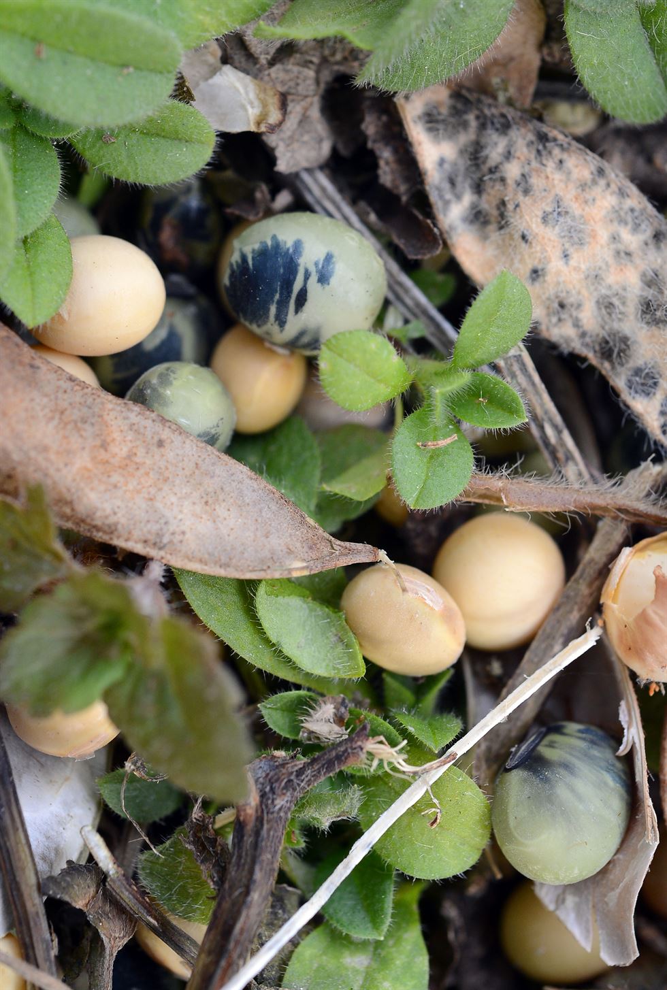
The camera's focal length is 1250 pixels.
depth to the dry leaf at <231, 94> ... 6.8 centimetres.
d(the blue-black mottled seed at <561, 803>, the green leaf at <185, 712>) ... 2.2 centimetres.
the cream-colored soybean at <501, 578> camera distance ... 6.8 centimetres.
